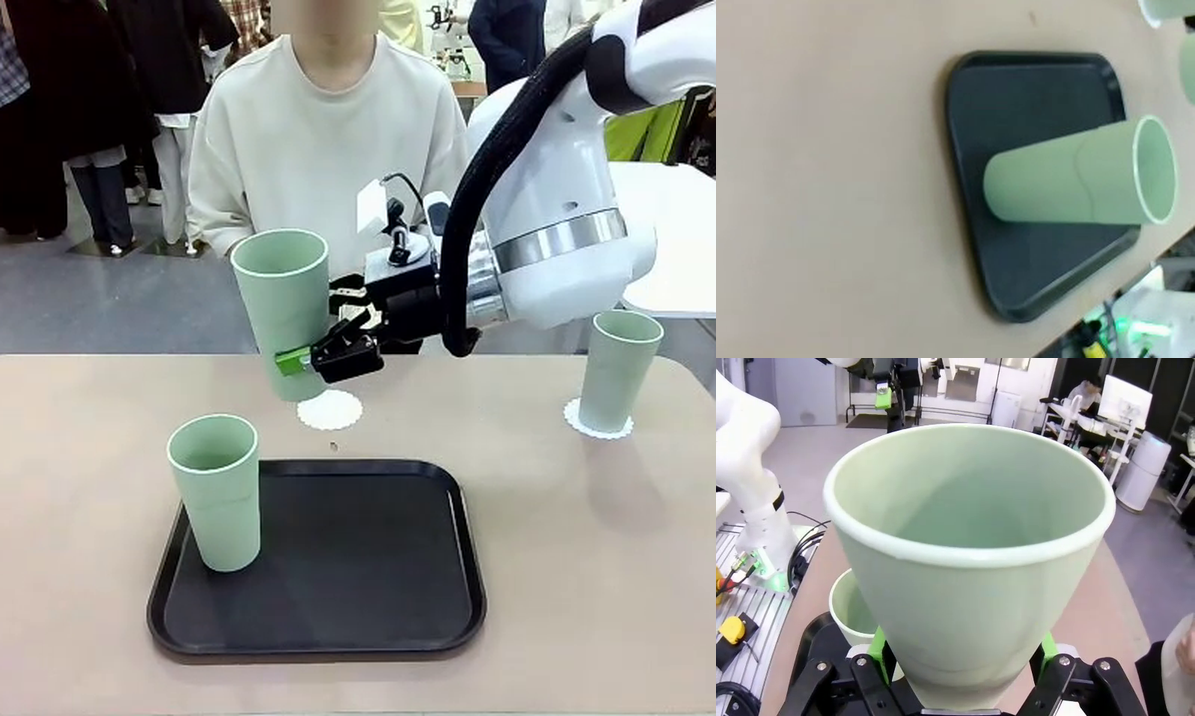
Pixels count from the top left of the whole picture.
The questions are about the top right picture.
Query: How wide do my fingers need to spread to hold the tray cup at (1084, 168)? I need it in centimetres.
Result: 7.2
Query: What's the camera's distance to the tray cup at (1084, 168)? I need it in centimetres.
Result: 38.5
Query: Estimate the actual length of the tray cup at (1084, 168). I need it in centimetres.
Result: 17.5
